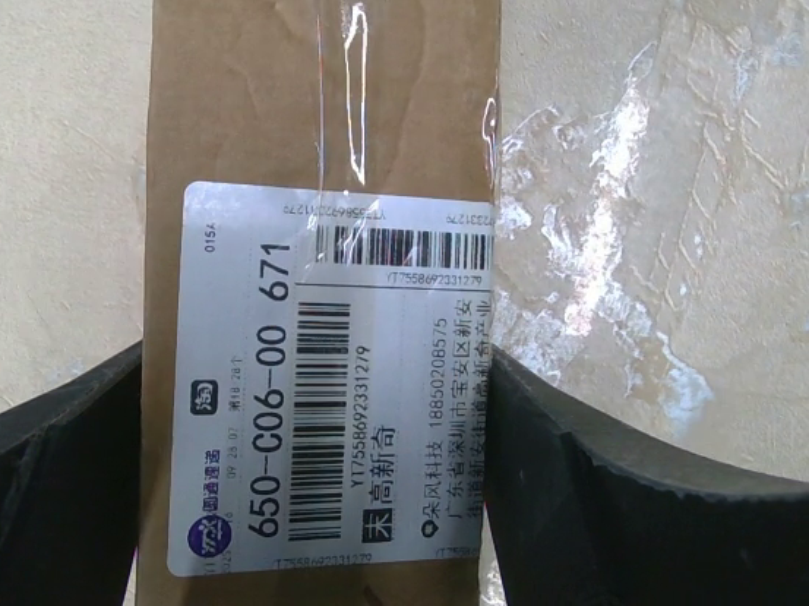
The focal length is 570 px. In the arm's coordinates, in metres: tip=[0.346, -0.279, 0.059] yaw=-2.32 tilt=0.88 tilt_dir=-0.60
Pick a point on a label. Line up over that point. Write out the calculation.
Label: pixel (332, 363)
Spot straight below the gripper: (318, 353)
Error right in the picture ≈ 0.011 m
Error up in the picture ≈ 0.005 m
Picture right, in the arm's axes = (cos(yaw), sin(yaw)) = (cos(-2.32), sin(-2.32)) = (-0.681, -0.732)
Picture up, in the arm's axes = (-sin(yaw), cos(yaw)) = (0.732, -0.681)
Move = error right * picture right + error up * picture up = 0.011 * (-0.681, -0.732) + 0.005 * (0.732, -0.681) = (-0.004, -0.011) m
Goal = tip + move = (0.346, -0.279) + (-0.004, -0.011) = (0.342, -0.290) m
Distance to move = sqrt((-0.004)^2 + (-0.011)^2) = 0.012 m
Already lined up (within 0.02 m)? 0.012 < 0.02, so yes
